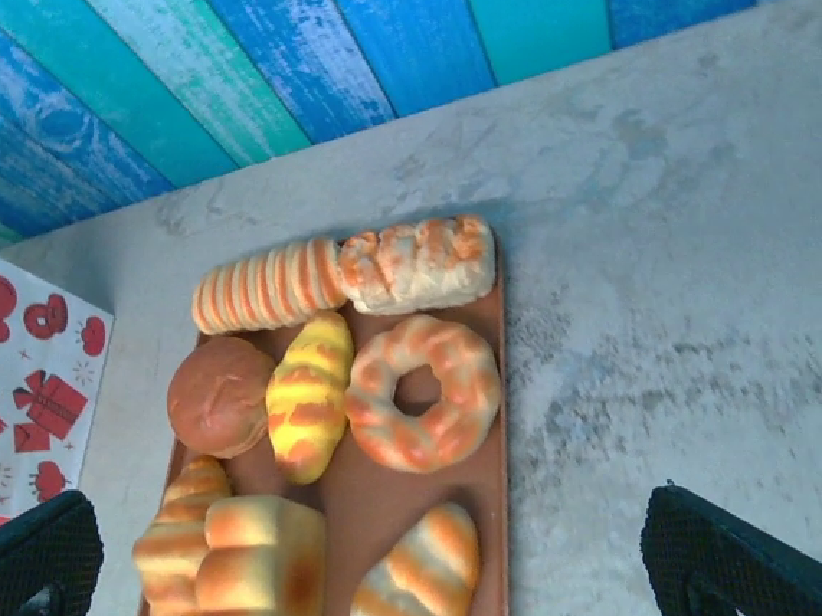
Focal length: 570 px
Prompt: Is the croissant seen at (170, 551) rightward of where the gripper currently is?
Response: No.

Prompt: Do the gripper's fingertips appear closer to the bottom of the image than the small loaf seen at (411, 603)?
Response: No.

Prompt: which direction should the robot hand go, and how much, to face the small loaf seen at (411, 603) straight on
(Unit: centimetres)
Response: Move 2.3 centimetres to the right and 19.6 centimetres down.

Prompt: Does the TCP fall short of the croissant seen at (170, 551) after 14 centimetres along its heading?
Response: Yes.

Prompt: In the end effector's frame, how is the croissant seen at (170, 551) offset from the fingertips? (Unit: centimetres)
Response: The hand-frame displacement from the fingertips to the croissant seen at (170, 551) is 13.0 centimetres to the left, 23.1 centimetres down and 18.8 centimetres forward.

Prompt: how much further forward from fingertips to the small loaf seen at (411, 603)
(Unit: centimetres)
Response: 12.7 centimetres along the approach axis.

